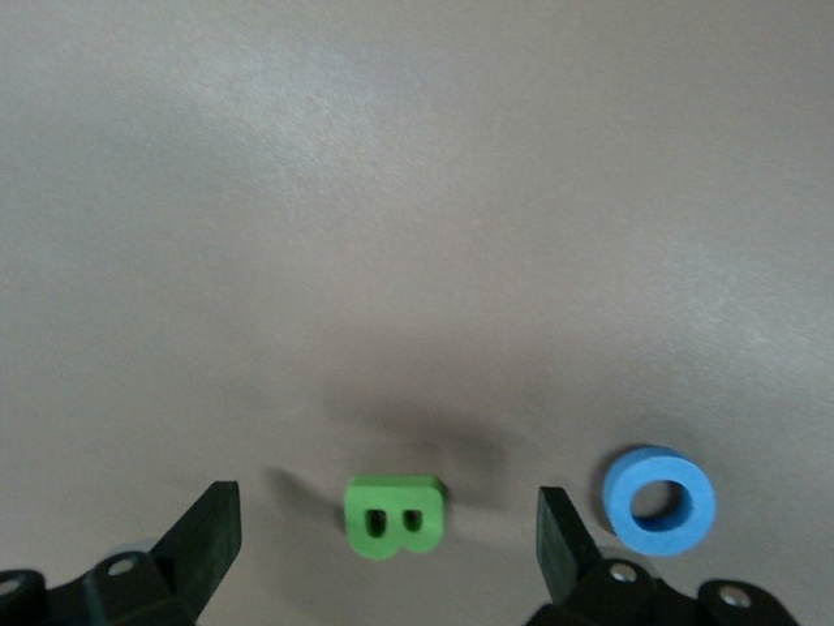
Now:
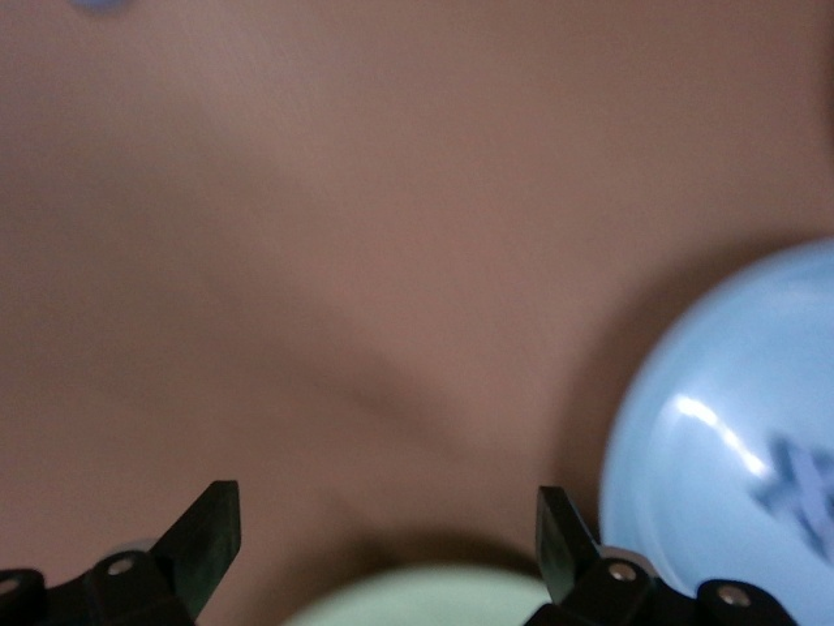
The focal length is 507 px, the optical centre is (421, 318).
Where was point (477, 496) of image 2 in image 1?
out of view
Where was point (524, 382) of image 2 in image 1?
out of view
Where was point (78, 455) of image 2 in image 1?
out of view
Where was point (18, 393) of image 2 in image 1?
out of view
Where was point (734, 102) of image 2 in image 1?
out of view
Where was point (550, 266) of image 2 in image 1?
out of view
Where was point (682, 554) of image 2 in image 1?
out of view
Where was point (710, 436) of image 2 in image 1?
out of view
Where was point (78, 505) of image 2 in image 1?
out of view
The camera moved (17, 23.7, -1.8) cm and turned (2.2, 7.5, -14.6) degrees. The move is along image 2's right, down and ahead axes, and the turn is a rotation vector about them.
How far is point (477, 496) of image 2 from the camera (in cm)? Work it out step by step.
Same point in image 1: out of view, so can't triangulate
Depth ~ 21.3 cm
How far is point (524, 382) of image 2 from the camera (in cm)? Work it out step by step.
Same point in image 1: out of view, so can't triangulate
Depth ~ 21.0 cm
